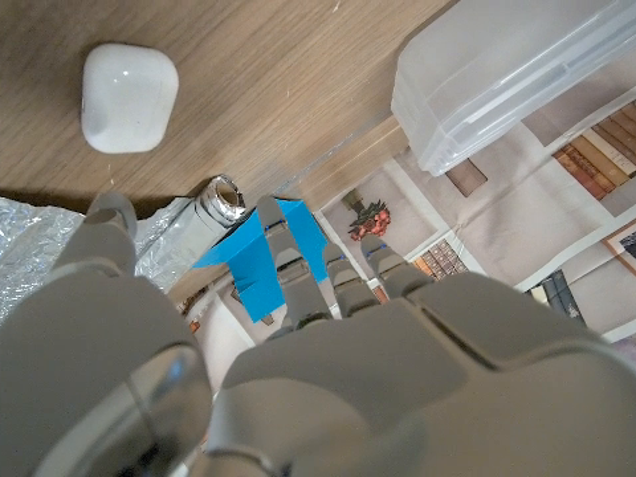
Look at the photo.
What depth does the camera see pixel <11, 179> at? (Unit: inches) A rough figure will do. ~6 in
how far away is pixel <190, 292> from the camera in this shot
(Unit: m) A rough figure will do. ~0.67 m
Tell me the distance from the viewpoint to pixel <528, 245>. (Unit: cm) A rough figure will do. ~62 cm
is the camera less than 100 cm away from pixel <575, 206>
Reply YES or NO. YES
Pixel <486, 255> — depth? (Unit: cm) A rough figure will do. ~63 cm
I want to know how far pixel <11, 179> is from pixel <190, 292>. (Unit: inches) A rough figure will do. ~22 in
